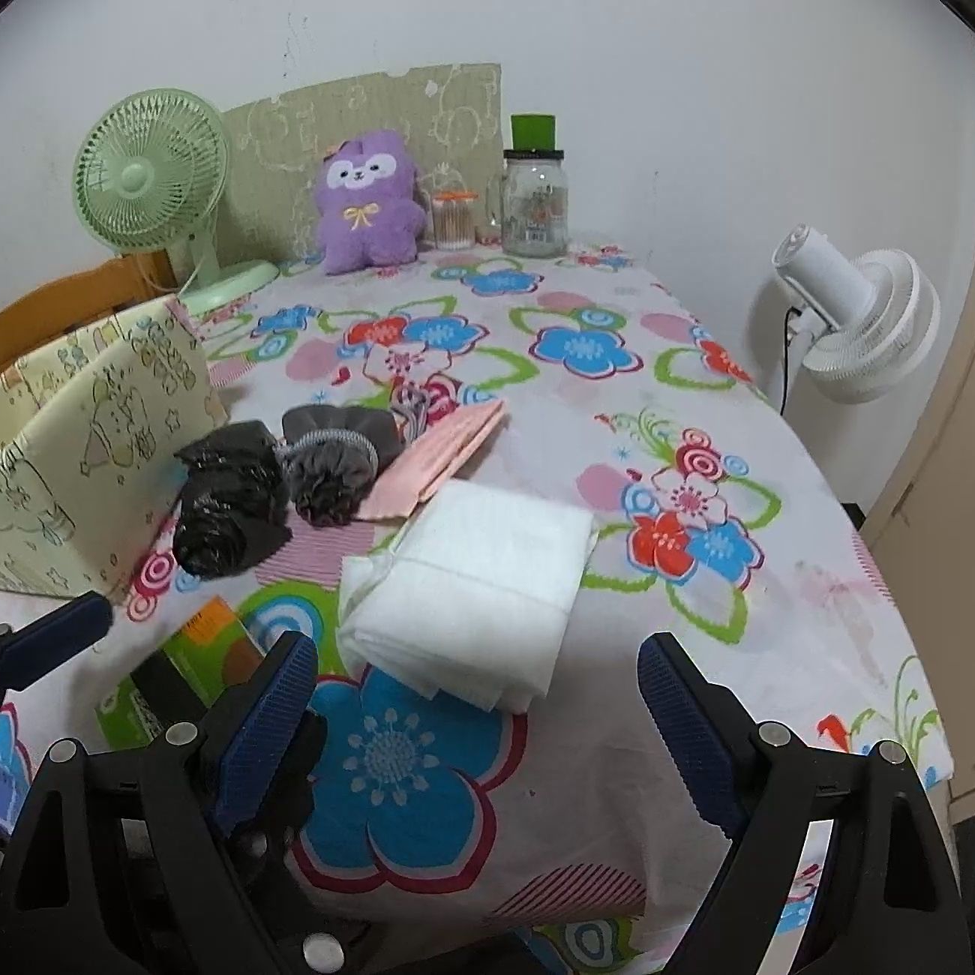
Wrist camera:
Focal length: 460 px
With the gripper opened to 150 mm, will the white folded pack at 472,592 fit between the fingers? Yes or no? yes
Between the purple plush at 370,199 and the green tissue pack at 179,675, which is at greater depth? The farther one is the purple plush.
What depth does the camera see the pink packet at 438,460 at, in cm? Close to 20.4 cm.
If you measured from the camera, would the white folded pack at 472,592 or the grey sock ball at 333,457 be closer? The closer one is the white folded pack.
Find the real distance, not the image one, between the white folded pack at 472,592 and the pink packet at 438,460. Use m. That's roughly 0.075 m.
